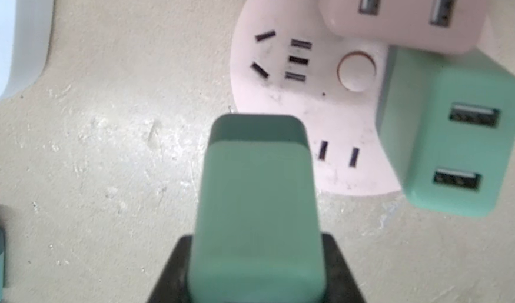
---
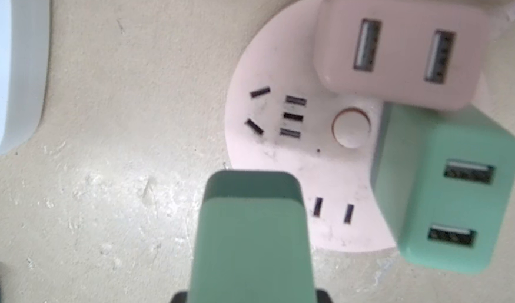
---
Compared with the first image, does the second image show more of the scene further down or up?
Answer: up
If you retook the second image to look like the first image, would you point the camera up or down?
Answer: down
